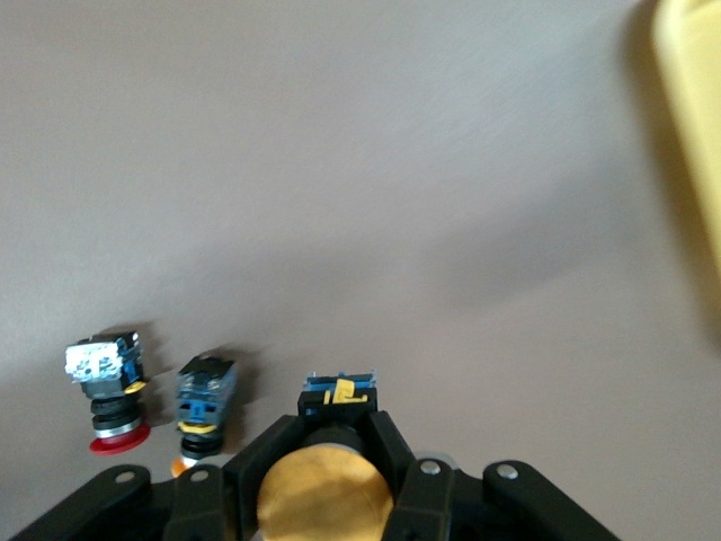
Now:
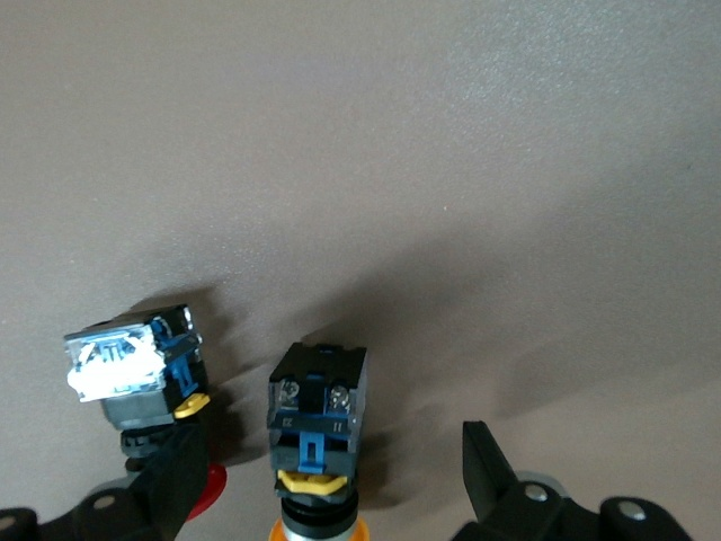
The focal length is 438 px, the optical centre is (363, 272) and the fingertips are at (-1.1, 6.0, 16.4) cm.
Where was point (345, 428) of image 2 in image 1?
[215, 400]
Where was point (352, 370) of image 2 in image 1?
[222, 371]
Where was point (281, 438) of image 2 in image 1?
[181, 405]
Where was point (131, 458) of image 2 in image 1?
[97, 415]
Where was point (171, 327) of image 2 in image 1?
[127, 344]
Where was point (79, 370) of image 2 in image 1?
[71, 366]
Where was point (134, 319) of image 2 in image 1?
[106, 338]
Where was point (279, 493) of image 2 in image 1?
[179, 433]
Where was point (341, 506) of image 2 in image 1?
[213, 442]
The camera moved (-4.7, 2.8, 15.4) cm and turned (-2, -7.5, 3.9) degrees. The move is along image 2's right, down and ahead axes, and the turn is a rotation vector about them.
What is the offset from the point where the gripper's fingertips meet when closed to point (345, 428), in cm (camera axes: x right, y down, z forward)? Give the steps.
In image 1: (215, 400)
Lens distortion: small
Without the rotation = (215, 400) rotated by (2, 7.5, -3.9) degrees = (286, 387)
Parallax in x = 286 - 345 = -59 px
Pixels from centre = 286 - 363 = -77 px
Depth = (focal length · move right - pixels from centre · move ahead) / parallax = (438 · (-4.7) - (-77) · 15.4) / (-59) = (-2058.6 - (-1185.8)) / (-59) = -872.8 / (-59) = 14.8 cm
Right of the camera = (x - centre x) · depth / focal length = (345 - 363) · 14.8 / 438 = -0.6 cm
Down from the camera = (y - centre y) · depth / focal length = (428 - 272) · 14.8 / 438 = 5.3 cm
From the fingertips = (right, down, depth) - fingertips = (-0.6, 5.3, 14.8) - (-1.1, 6.0, 16.4) = (0.5, -0.7, -1.6) cm
Between the fingers? yes
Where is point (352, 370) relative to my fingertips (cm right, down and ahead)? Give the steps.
In image 1: (222, 371)
Lens distortion: small
Without the rotation = (222, 371) rotated by (2, 7.5, -3.9) degrees = (290, 359)
Parallax in x = 290 - 352 = -62 px
Pixels from centre = 290 - 363 = -73 px
Depth = (focal length · move right - pixels from centre · move ahead) / parallax = (438 · (-4.7) - (-73) · 15.4) / (-62) = (-2058.6 - (-1124.2)) / (-62) = -934.4 / (-62) = 15.1 cm
Right of the camera = (x - centre x) · depth / focal length = (352 - 363) · 15.1 / 438 = -0.4 cm
Down from the camera = (y - centre y) · depth / focal length = (370 - 272) · 15.1 / 438 = 3.4 cm
From the fingertips = (right, down, depth) - fingertips = (-0.4, 3.4, 15.1) - (-1.1, 6.0, 16.4) = (0.7, -2.6, -1.3) cm
Between the fingers? no
